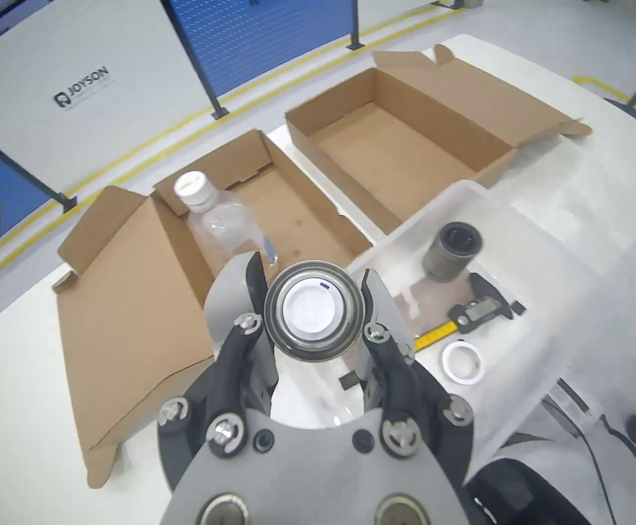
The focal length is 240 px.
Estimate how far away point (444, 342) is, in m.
0.292
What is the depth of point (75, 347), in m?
0.356
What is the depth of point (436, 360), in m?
0.286
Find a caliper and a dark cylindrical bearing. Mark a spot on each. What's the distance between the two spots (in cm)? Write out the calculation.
Caliper: pixel (479, 310), depth ≈ 28.8 cm
Dark cylindrical bearing: pixel (450, 250), depth ≈ 26.7 cm
Offset in the image plane ≈ 8.7 cm
Depth offset = 28.8 − 26.7 = 2.1 cm
Total distance = √(offset in the image plane² + depth offset²) = √(8.7² + 2.1²) = 8.9 cm
